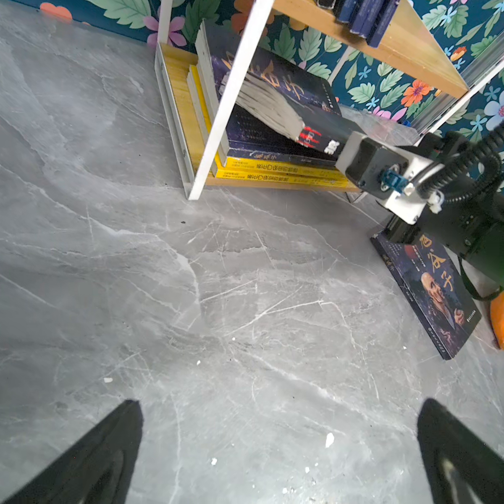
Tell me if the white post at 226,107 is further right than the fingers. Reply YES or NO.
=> NO
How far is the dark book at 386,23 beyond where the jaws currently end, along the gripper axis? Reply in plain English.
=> 179 mm in the pointing direction.
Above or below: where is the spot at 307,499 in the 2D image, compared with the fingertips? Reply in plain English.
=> In the 2D image, the spot at 307,499 is below the fingertips.
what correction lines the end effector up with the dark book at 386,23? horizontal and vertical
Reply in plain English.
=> Slide 76 mm right and 135 mm up.
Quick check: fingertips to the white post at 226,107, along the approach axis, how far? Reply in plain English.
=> Estimated 191 mm.
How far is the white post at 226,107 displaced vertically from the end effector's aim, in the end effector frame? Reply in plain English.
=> Nudge it 86 mm up.
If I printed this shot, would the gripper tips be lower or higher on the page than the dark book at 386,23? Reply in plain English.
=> The gripper tips are lower in the shot.
